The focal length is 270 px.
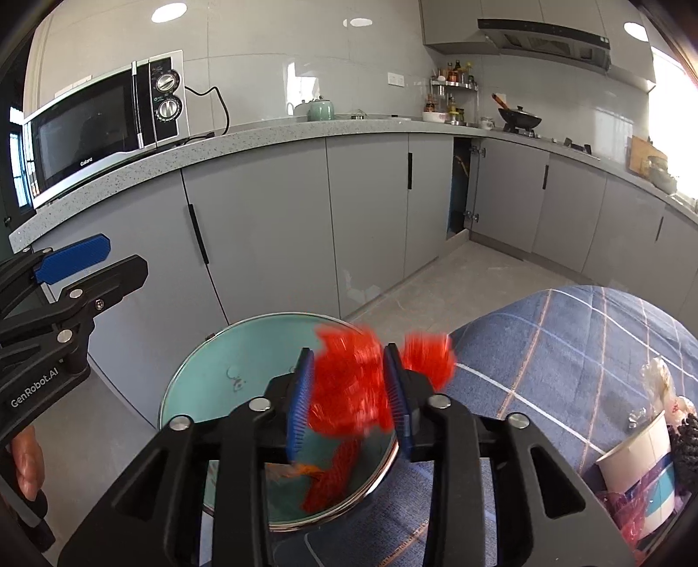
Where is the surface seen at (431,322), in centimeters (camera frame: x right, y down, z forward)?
(37.7, 15.7, 113.4)

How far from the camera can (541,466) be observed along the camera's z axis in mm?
46

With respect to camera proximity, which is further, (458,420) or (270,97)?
(270,97)

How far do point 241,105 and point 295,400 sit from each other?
4.190 ft

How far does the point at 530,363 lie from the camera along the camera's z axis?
0.622 ft

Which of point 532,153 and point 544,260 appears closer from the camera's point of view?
point 532,153

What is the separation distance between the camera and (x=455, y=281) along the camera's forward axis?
1.367 meters

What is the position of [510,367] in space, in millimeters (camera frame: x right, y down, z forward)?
(140, 69, 191)

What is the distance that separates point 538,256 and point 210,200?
177.6 centimetres

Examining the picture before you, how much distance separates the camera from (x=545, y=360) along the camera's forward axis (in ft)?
0.622

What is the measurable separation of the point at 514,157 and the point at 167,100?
1689mm

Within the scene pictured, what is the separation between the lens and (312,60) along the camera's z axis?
3.332 ft

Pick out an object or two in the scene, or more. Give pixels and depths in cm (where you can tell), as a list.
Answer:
- blue plaid tabletop [545,349]: 19.8 cm
- red plastic bag [349,393]: 12.5 cm
- paper cup [641,462]

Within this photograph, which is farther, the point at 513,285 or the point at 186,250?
the point at 513,285

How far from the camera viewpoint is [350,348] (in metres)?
0.127

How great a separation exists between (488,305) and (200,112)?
1586 millimetres

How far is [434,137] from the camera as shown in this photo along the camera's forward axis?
0.995m

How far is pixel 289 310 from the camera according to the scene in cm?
84.6
